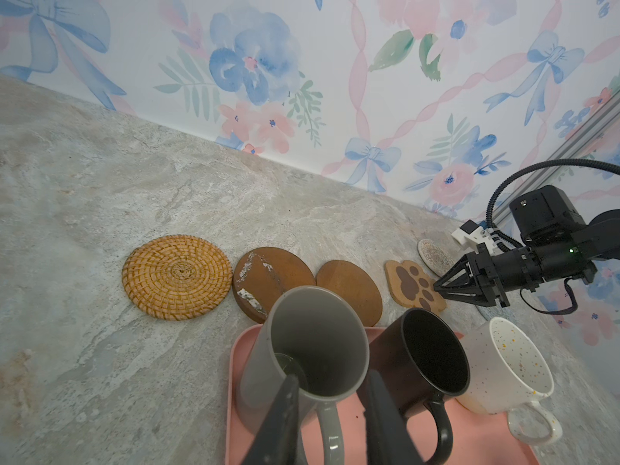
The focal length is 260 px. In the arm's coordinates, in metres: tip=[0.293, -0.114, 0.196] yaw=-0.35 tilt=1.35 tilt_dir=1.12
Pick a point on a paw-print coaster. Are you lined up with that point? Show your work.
Paw-print coaster: at (409, 283)
Where the gripper would land if lowered straight down: below the image
Offset right in the image ≈ 0.243 m
Offset up in the image ≈ 0.264 m
Image right, in the arm's axes = (cos(yaw), sin(yaw)) = (cos(-0.35), sin(-0.35)) = (0.939, -0.343)
Image up, in the arm's axes = (-sin(yaw), cos(yaw)) = (0.343, 0.939)
Move = offset right × image right + offset up × image up = 0.243 × (0.939, -0.343) + 0.264 × (0.343, 0.939) = (0.319, 0.165) m
Target = tip + move = (0.293, -0.114) + (0.319, 0.165) = (0.612, 0.051) m
Distance to move = √(0.319² + 0.165²) = 0.359 m
Lined up (within 0.02 m)? 0.359 ≥ 0.02, so no
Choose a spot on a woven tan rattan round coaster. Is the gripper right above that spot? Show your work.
Woven tan rattan round coaster: at (177, 272)
Where the gripper would land if lowered straight down: below the image
Offset right in the image ≈ -0.101 m
Offset up in the image ≈ 0.161 m
Image right, in the arm's axes = (cos(yaw), sin(yaw)) = (cos(-0.35), sin(-0.35)) = (0.939, -0.343)
Image up, in the arm's axes = (-sin(yaw), cos(yaw)) = (0.343, 0.939)
Move = offset right × image right + offset up × image up = -0.101 × (0.939, -0.343) + 0.161 × (0.343, 0.939) = (-0.040, 0.186) m
Target = tip + move = (0.293, -0.114) + (-0.040, 0.186) = (0.253, 0.072) m
Distance to move = √((-0.040)² + 0.186²) = 0.190 m
Lined up (within 0.02 m)? 0.190 ≥ 0.02, so no
